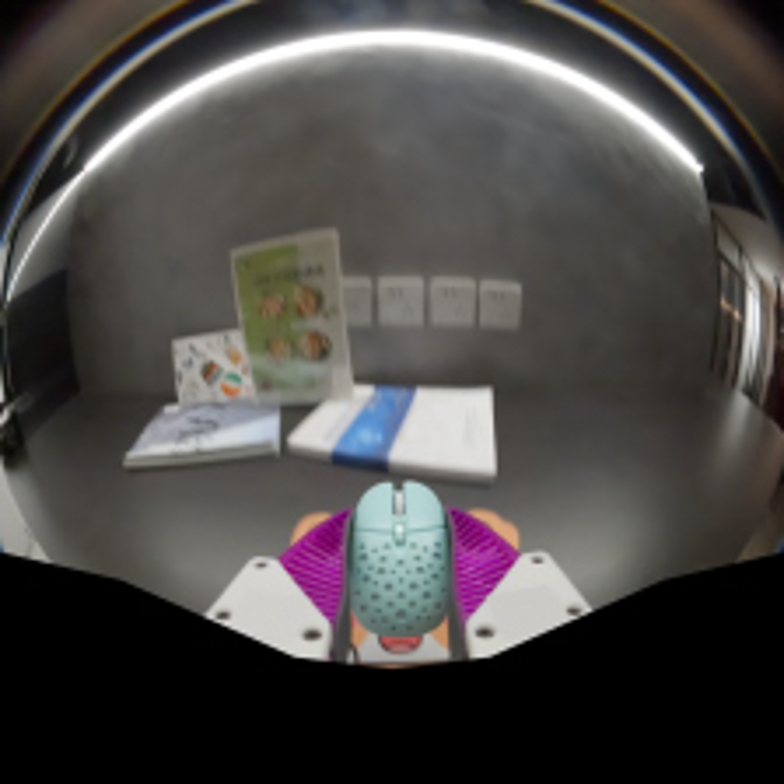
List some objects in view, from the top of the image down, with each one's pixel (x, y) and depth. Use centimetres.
- white wall socket: [355, 288]; 58.4 cm
- white wall socket: [453, 299]; 59.0 cm
- white wall socket: [400, 299]; 59.2 cm
- white wall socket: [498, 299]; 58.7 cm
- white patterned card: [208, 365]; 59.2 cm
- white book: [397, 428]; 47.0 cm
- white book: [211, 432]; 46.6 cm

